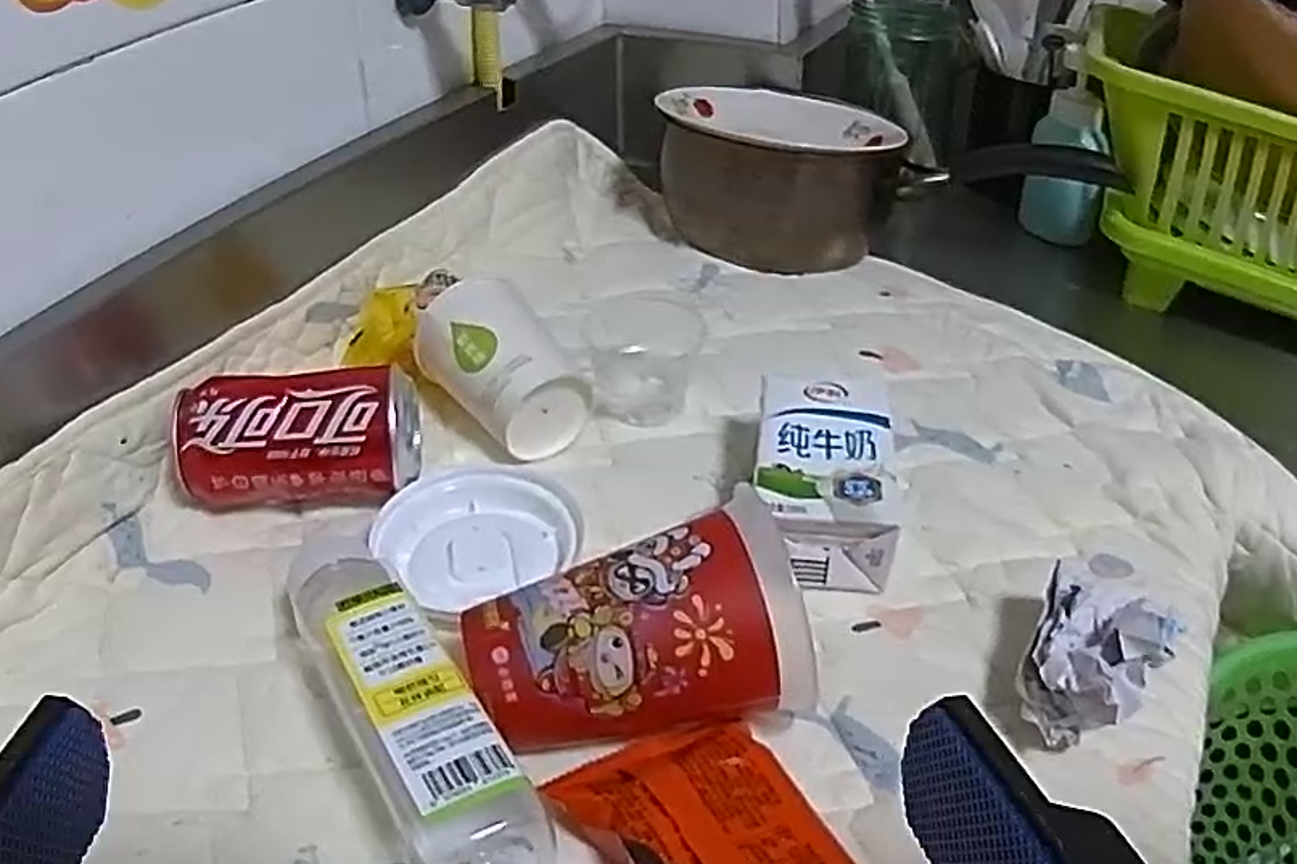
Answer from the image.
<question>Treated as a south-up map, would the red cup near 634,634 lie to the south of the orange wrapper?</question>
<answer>yes</answer>
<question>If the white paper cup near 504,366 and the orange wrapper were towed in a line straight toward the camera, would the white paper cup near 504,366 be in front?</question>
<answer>no</answer>
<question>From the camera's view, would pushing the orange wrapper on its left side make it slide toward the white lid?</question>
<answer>no</answer>
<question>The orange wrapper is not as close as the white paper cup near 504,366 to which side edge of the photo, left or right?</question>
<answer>left</answer>
